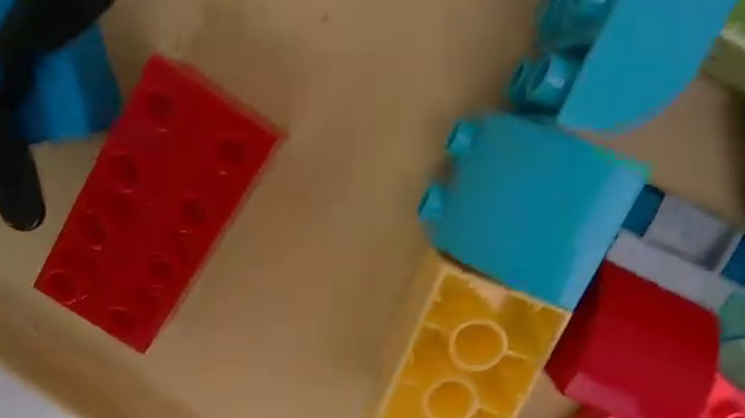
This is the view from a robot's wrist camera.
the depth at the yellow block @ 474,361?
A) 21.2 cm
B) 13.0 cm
B
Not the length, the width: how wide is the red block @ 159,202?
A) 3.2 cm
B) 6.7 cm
A
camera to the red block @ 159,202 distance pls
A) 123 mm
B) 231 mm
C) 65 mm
A
